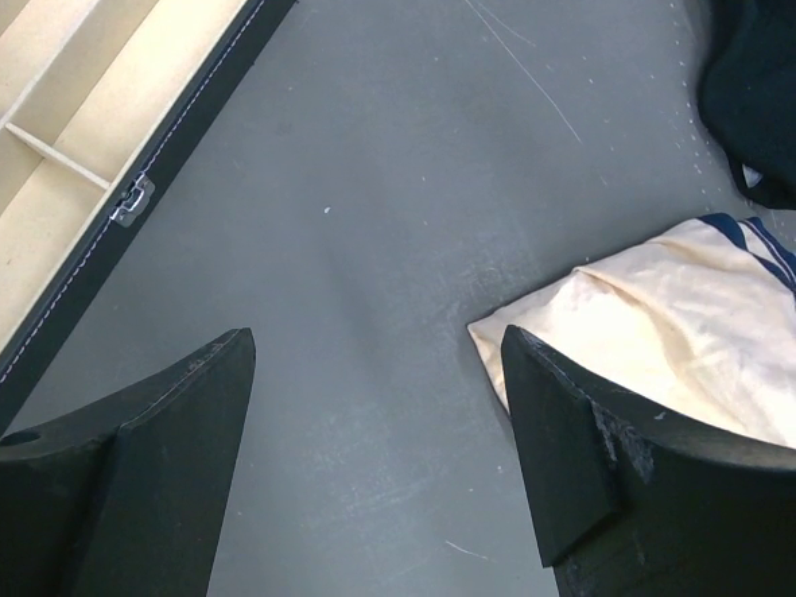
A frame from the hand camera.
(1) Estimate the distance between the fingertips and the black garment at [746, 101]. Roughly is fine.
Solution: 35 cm
